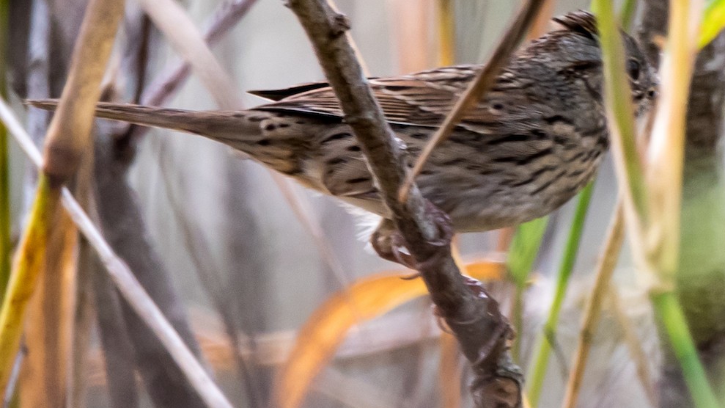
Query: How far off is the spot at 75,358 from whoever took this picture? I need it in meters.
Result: 0.333 meters.
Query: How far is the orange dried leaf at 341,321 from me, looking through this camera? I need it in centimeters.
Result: 36.8 centimeters.
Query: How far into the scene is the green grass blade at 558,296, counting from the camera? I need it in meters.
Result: 0.319 meters.
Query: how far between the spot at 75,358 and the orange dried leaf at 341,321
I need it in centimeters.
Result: 6.8 centimeters.
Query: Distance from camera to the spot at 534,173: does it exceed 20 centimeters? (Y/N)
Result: Y.
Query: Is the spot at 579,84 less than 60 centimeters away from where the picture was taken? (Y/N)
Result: Y.
